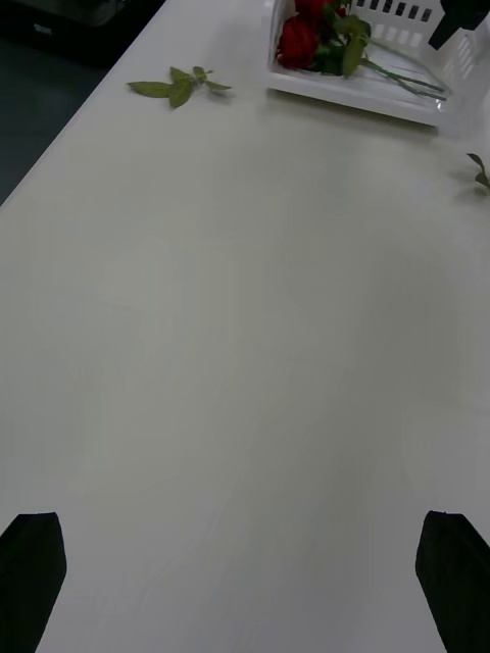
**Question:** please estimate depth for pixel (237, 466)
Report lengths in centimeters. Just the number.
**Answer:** 38.1

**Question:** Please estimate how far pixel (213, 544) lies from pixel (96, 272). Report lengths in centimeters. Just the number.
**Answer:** 31.5

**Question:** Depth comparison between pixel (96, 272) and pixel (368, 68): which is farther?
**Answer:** pixel (368, 68)

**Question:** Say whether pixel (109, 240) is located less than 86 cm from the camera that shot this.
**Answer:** yes

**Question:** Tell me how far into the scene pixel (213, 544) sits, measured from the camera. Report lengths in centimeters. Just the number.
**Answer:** 34.7

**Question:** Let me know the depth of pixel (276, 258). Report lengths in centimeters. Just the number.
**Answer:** 50.7

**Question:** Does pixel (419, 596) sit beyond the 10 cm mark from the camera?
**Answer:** yes

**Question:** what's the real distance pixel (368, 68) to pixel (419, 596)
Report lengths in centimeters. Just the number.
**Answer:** 83.2

